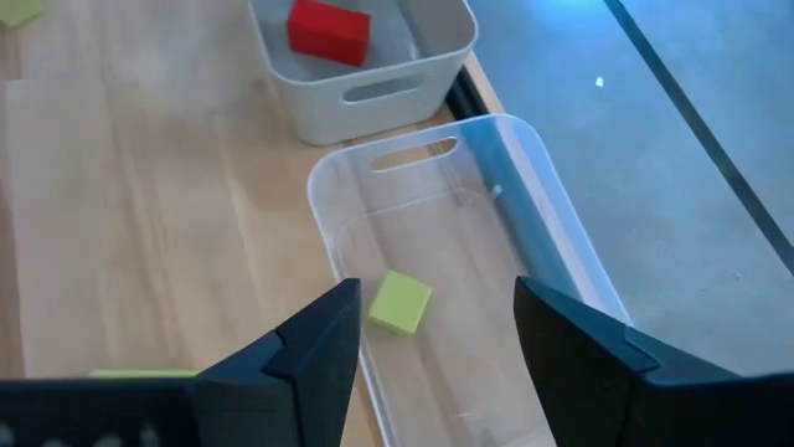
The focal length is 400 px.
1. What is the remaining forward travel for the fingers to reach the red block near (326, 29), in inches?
10.1 inches
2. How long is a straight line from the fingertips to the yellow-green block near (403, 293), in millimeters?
150 millimeters
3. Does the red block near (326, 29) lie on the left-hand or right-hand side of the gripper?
Left
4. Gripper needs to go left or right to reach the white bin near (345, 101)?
Left
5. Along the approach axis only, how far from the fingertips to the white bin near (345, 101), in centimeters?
18.0 centimeters
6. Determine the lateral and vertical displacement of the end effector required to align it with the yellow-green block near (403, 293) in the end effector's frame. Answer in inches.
0.4 inches left, 3.0 inches down
